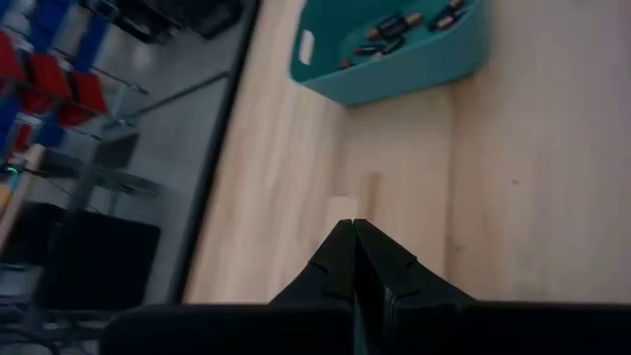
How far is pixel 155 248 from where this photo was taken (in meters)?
2.32

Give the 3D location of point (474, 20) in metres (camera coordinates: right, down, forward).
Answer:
(0.129, -0.132, 0.260)

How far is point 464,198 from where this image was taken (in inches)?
10.76

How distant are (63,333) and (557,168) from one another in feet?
9.31

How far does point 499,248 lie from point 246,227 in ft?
1.03

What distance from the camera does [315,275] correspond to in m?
0.07

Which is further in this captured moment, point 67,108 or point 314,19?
point 67,108

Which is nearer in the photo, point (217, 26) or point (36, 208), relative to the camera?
point (36, 208)

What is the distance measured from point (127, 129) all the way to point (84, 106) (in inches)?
19.72

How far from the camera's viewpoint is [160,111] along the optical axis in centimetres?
317.5

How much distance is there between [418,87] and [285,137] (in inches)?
7.84

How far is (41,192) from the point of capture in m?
2.23

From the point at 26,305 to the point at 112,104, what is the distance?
2298mm

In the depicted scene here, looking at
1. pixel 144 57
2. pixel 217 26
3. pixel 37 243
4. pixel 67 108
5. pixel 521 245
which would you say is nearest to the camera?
pixel 521 245

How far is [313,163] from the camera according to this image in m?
0.40

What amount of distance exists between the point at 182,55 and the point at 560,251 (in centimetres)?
367.0

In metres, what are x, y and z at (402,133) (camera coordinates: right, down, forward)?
(0.089, -0.049, 0.334)

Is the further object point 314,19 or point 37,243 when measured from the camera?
point 37,243

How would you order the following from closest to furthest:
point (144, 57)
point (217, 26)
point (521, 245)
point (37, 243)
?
point (521, 245) → point (37, 243) → point (217, 26) → point (144, 57)

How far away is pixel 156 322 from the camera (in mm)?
36

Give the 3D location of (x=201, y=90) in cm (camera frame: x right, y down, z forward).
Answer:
(-98.4, -76.5, 270.0)

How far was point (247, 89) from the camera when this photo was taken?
568 millimetres

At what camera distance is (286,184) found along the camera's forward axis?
0.42m
